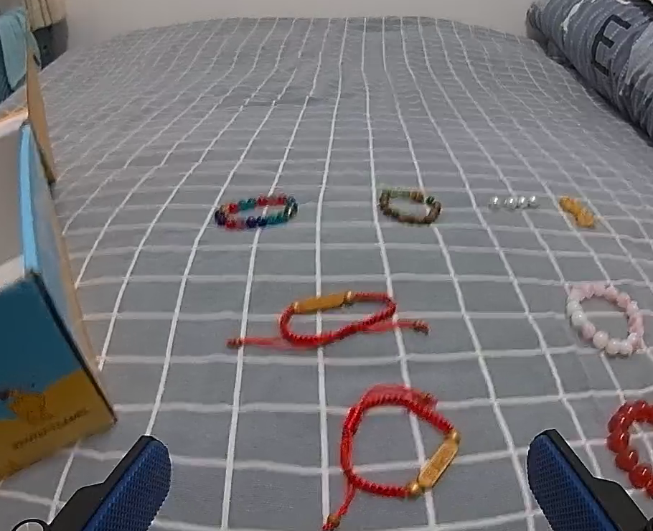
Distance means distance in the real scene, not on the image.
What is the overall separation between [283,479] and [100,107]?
790 millimetres

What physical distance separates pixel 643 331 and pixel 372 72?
0.73 m

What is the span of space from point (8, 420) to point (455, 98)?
78.4 cm

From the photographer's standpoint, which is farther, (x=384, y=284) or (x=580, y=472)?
(x=384, y=284)

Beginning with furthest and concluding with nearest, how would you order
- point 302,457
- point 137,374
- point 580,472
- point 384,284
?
point 384,284 > point 137,374 > point 302,457 > point 580,472

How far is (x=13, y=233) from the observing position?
326 mm

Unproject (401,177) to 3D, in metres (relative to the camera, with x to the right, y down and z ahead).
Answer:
(0.077, -0.093, 0.452)

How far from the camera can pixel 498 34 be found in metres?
1.07

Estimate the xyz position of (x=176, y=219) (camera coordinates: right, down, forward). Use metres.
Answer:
(-0.134, -0.044, 0.382)

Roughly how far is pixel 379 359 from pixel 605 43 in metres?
0.92

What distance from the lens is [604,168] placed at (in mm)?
521

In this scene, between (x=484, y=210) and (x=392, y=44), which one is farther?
(x=392, y=44)

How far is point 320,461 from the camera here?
0.667 feet

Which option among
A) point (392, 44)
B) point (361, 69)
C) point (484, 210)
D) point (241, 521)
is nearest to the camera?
point (241, 521)

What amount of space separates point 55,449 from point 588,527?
25.3 centimetres

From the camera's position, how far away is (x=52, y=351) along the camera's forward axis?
0.571 ft

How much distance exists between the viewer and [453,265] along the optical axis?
1.072 ft

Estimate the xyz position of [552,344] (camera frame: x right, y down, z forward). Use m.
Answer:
(0.151, 0.049, 0.265)

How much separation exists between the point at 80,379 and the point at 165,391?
58 millimetres

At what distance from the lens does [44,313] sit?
16.3 centimetres

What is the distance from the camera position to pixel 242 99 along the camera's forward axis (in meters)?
0.70

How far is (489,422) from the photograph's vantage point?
0.716ft

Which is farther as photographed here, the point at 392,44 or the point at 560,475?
the point at 392,44
